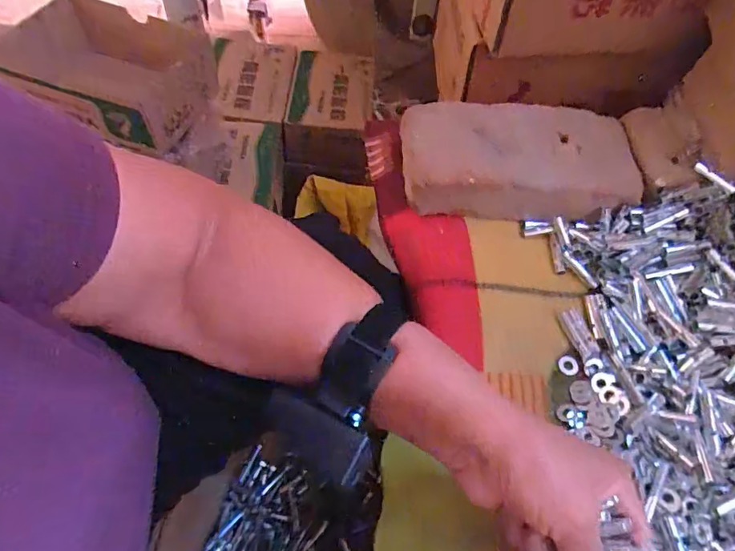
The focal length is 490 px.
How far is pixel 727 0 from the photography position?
433 mm

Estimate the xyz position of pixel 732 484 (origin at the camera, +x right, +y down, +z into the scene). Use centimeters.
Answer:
(26.7, 15.4, 34.3)

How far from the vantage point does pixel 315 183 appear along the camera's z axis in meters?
0.74

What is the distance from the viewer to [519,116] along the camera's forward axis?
48.2 centimetres

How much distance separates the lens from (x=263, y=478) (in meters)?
0.58

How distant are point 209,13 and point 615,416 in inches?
45.90

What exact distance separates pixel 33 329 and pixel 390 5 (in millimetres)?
852

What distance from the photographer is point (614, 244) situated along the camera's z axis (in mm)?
446

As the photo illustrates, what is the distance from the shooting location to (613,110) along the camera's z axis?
1.741ft

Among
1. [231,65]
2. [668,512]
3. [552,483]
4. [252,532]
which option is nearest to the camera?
[552,483]

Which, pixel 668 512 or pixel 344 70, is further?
pixel 344 70

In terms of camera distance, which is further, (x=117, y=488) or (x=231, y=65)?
(x=231, y=65)

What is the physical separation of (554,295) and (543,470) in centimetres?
23.3

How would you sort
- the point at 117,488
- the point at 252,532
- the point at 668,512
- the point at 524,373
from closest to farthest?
the point at 117,488
the point at 668,512
the point at 524,373
the point at 252,532

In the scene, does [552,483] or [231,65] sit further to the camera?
[231,65]

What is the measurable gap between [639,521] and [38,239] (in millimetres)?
338

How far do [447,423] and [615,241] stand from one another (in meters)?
0.29

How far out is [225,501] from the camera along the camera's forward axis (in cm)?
56.6

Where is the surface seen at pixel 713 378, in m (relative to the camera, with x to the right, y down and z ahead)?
(0.283, 0.084, 0.384)

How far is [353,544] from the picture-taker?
0.53 metres

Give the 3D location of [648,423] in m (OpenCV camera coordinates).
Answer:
(0.220, 0.116, 0.370)

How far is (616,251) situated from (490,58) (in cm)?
23.4

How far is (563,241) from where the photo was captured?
1.528 feet
